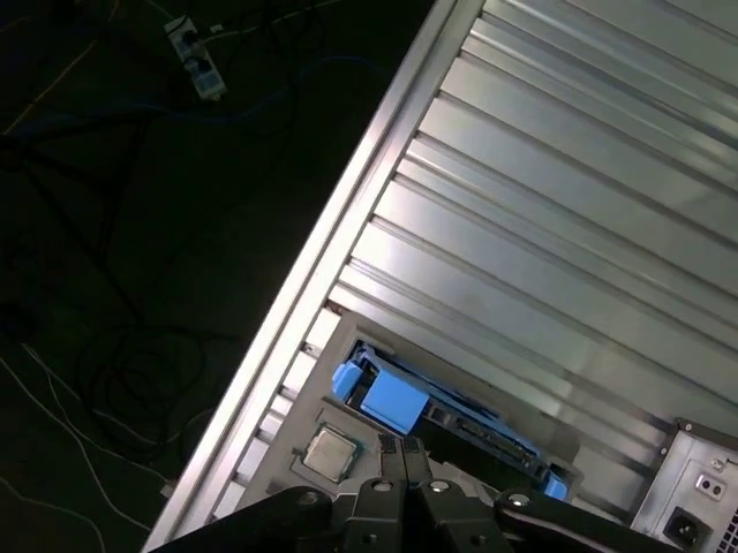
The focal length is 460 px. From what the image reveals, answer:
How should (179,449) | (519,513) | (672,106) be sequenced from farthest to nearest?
1. (179,449)
2. (672,106)
3. (519,513)

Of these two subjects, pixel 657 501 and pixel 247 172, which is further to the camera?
pixel 247 172

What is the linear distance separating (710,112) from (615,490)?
326 millimetres

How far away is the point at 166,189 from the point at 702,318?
119.9 cm

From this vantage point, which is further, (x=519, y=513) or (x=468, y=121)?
(x=468, y=121)

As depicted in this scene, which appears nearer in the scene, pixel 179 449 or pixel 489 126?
pixel 489 126

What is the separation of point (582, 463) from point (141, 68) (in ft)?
4.45

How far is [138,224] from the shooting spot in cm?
120.5

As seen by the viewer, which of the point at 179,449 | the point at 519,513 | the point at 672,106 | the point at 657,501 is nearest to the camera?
the point at 519,513

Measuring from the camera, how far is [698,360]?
372mm

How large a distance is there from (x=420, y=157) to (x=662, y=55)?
225 mm

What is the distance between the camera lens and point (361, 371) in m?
0.21

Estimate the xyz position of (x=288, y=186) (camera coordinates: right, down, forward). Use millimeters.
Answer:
(-212, -256, 1207)

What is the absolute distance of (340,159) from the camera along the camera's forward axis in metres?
1.21

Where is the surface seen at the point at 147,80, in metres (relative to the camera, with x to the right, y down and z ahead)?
(-0.594, -0.543, 1.208)

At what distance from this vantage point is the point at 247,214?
1.21 m

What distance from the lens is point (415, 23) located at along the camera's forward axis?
4.033 ft

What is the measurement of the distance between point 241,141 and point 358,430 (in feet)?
3.42

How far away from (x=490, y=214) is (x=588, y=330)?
4.90 inches

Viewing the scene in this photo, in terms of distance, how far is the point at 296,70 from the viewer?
1219 millimetres

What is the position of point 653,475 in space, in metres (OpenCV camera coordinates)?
(0.230, 0.156, 0.365)

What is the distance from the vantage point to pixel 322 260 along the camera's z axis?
37.7 centimetres

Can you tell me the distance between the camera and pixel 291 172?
1209 millimetres
